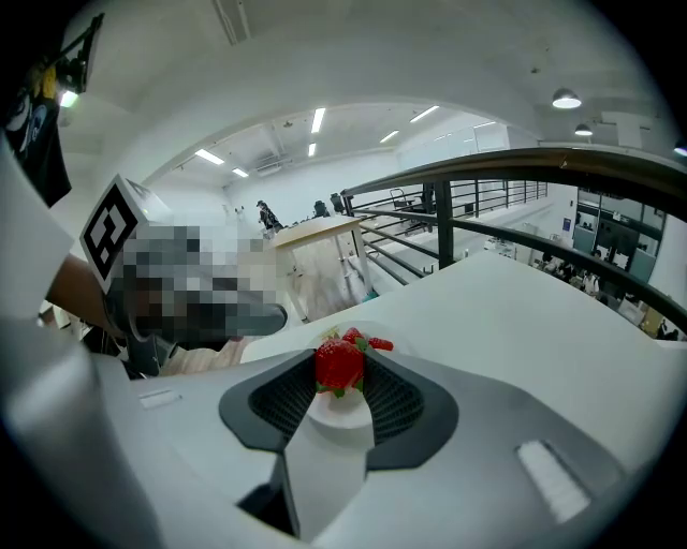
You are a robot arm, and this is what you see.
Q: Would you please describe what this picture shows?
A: A fisheye view from a gripper shows its dark jaws around a red strawberry above a white table, with a dark railing and a bright, white-walled indoor space beyond.
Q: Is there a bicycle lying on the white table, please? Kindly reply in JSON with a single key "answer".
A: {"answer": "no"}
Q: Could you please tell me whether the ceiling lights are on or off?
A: Switched on
Q: ok so the point seen at (341, 415) and pixel (391, 183), which one is further away from the camera in this shot
A: Pixel (391, 183), I'd say.
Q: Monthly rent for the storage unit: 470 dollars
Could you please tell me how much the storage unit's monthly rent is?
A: The monthly rent for the storage unit is 470 dollars.
